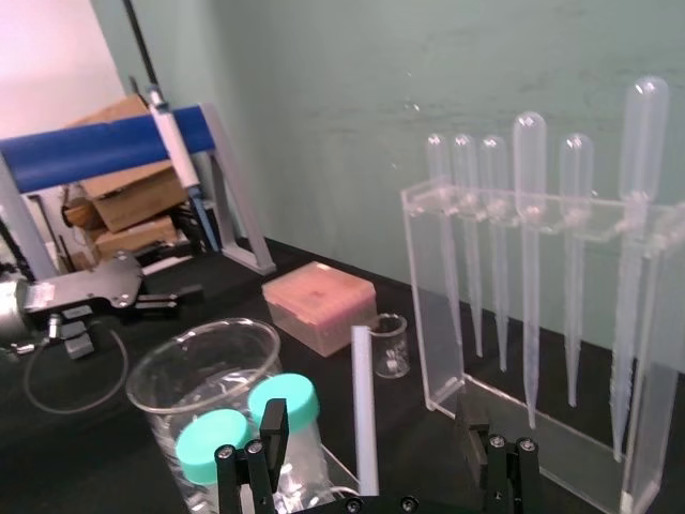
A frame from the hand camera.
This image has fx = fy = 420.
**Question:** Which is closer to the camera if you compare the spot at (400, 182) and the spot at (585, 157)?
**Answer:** spot at (585, 157)

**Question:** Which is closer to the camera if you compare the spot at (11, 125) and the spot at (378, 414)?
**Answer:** spot at (378, 414)

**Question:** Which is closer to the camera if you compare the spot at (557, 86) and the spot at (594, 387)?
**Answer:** spot at (594, 387)

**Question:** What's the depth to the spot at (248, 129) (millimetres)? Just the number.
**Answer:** 1358

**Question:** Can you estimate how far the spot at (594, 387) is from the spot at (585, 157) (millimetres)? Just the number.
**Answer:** 232

